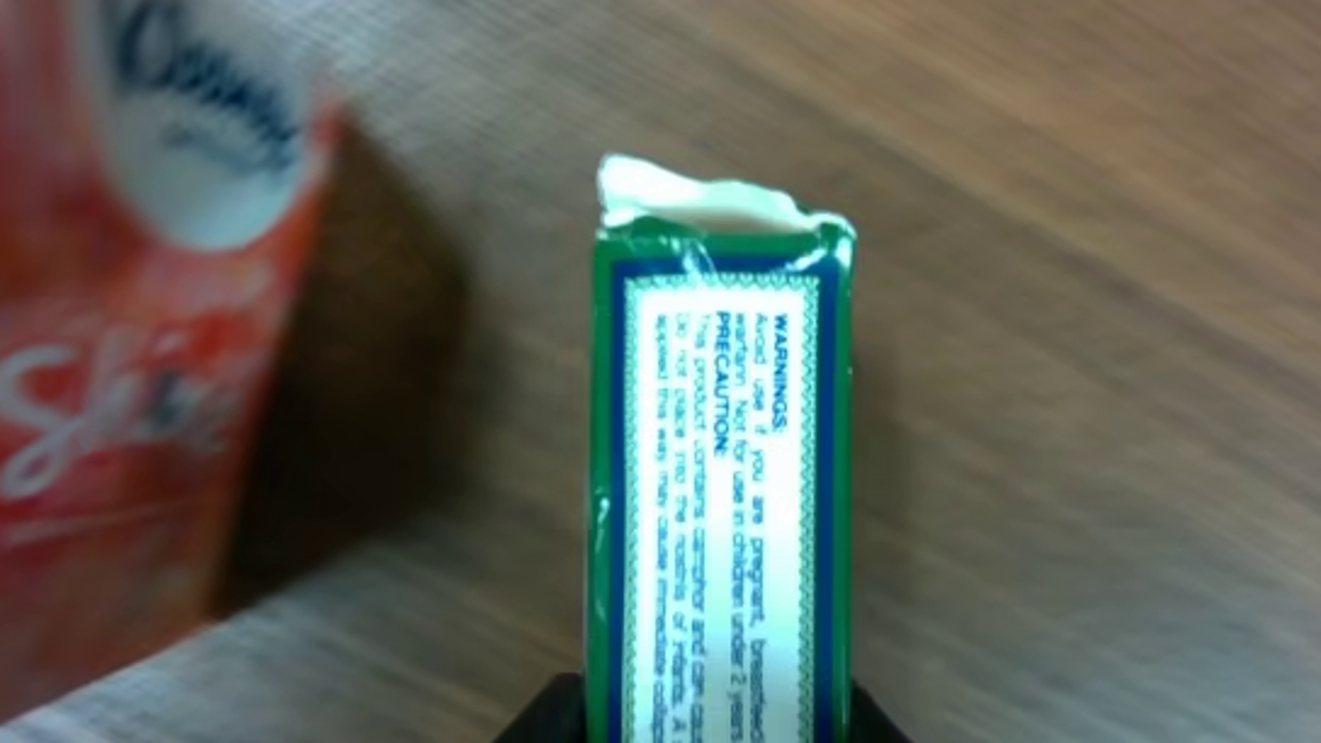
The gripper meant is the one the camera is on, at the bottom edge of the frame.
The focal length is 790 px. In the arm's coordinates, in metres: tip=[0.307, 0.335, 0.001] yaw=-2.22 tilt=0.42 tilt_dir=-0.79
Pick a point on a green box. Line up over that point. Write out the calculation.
Green box: at (717, 472)
Going straight down, the gripper lands at: (702, 709)
Gap right in the image ≈ 0.000 m
Gap up in the image ≈ 0.030 m
Image right, in the arm's axes = (cos(yaw), sin(yaw)) = (cos(-2.22), sin(-2.22)) = (-0.605, -0.797)
Image up, in the arm's axes = (-sin(yaw), cos(yaw)) = (0.797, -0.605)
Move = gap right × image right + gap up × image up = 0.000 × (-0.605, -0.797) + 0.030 × (0.797, -0.605) = (0.024, -0.018) m
Goal = tip + move = (0.307, 0.335) + (0.024, -0.018) = (0.331, 0.317) m
Distance to move = √(0.024² + (-0.018)²) = 0.030 m
Lined up to begin with (within 0.02 m)? 0.030 ≥ 0.02, so no
